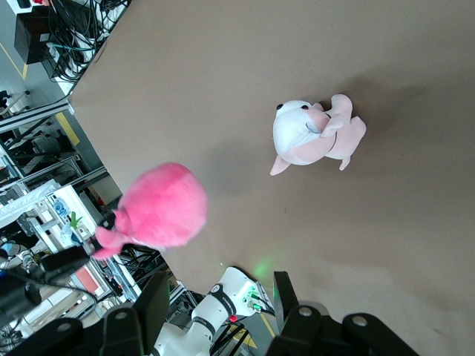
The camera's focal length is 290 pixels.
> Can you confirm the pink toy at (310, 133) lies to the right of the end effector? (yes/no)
Yes.
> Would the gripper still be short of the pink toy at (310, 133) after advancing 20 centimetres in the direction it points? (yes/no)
Yes.
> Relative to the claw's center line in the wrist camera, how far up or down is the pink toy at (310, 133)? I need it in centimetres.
Up 9.7 centimetres.
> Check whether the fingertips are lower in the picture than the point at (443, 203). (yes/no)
Yes.
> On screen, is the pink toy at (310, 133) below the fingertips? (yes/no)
No.
